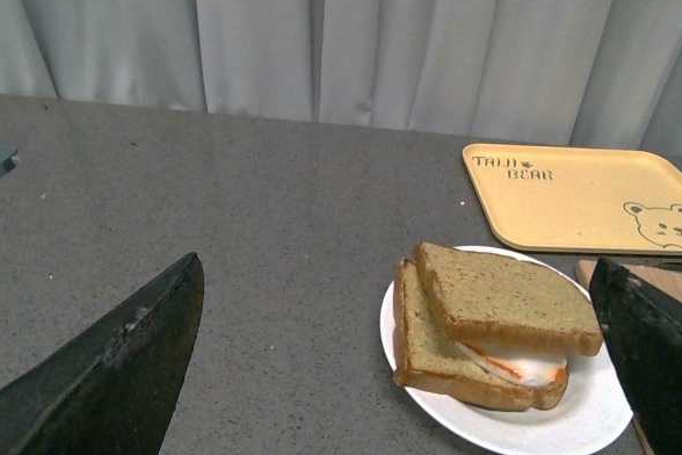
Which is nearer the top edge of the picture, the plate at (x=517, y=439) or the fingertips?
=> The fingertips are closer to the top edge than the plate at (x=517, y=439).
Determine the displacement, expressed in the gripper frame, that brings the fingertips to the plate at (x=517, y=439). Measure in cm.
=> 10 cm to the right, 24 cm down and 10 cm forward in the hand's frame.
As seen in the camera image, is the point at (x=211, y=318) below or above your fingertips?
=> In the camera image, the point at (x=211, y=318) is below the fingertips.
